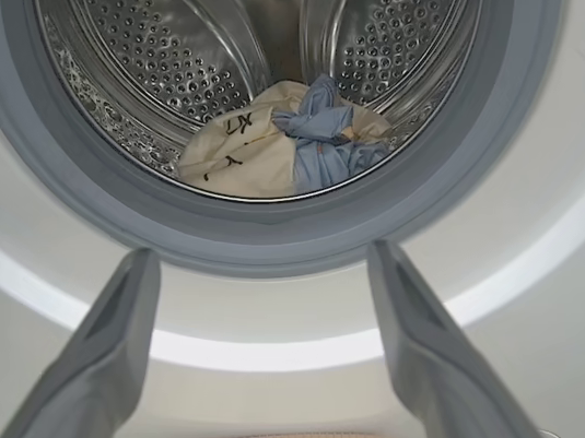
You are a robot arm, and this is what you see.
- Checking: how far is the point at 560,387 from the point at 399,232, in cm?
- 19.5 cm
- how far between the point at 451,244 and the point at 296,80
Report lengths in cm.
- 34.4 cm
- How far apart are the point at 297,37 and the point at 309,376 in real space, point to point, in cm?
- 39.8 cm
